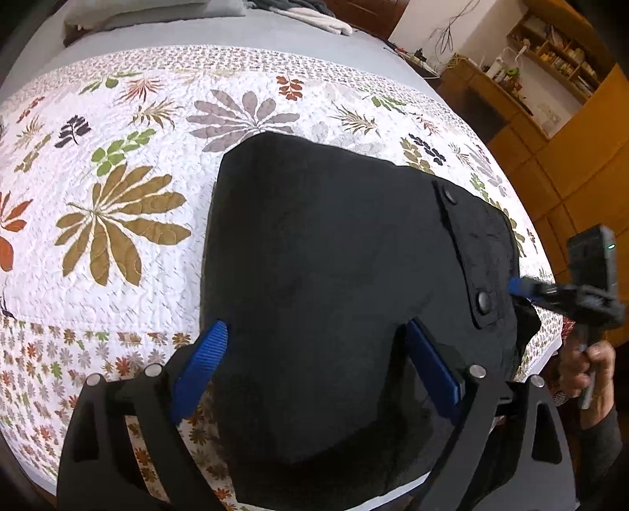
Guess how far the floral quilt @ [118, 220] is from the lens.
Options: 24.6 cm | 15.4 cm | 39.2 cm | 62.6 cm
15.4 cm
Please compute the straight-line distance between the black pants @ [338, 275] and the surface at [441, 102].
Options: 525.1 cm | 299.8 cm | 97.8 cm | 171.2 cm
97.8 cm
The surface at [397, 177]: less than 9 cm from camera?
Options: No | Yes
No
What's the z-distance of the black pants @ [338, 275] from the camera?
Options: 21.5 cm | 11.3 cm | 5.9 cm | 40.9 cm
11.3 cm
